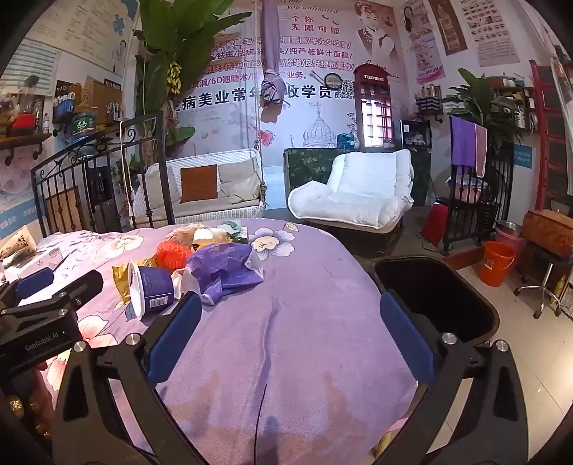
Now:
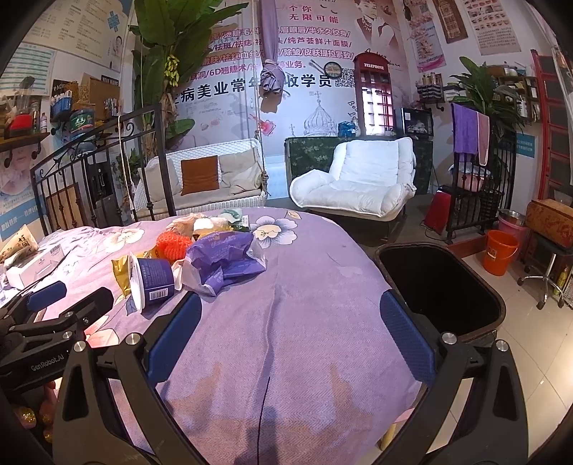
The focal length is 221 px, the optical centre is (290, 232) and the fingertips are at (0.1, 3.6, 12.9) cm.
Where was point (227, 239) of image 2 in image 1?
[226, 250]
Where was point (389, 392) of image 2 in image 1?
[381, 401]
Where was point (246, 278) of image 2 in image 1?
[244, 289]
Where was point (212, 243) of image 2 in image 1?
[211, 254]
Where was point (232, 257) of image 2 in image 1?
[231, 267]
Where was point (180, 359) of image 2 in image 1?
[179, 363]
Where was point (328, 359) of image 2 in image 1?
[322, 368]
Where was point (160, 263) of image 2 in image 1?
[160, 271]
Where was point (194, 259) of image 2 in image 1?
[194, 269]
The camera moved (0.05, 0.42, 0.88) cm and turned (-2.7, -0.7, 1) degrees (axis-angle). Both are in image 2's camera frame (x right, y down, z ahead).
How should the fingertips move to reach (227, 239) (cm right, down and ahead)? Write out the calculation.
In image 1: (226, 250)
Lens distortion: small
Corrected for the turn = (226, 250) rotated by (2.7, 0.7, -1) degrees = (229, 241)
Disparity in x = 229 - 227 = 2 px, too small to triangulate
Estimated depth: about 34.6 cm
Right of the camera: about -10.3 cm
Down from the camera: about 1.2 cm
Offset = (right, down, depth) - fingertips = (-10.3, 1.2, 34.6) - (0.1, 3.6, 12.9) = (-10.4, -2.4, 21.7) cm
Would the fingertips close on that exact spot? no
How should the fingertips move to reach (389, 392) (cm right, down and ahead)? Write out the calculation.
In image 1: (381, 401)
Lens distortion: too large to triangulate
Estimated depth: about 13.5 cm
Right of the camera: about 8.2 cm
Down from the camera: about 13.5 cm
Offset = (right, down, depth) - fingertips = (8.2, 13.5, 13.5) - (0.1, 3.6, 12.9) = (8.1, 9.9, 0.6) cm
Would the fingertips close on that exact spot? no
